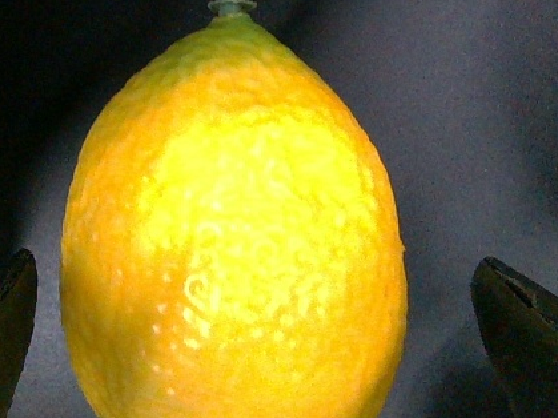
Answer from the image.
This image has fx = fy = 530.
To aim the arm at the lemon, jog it 4 mm to the left and 26 mm up.
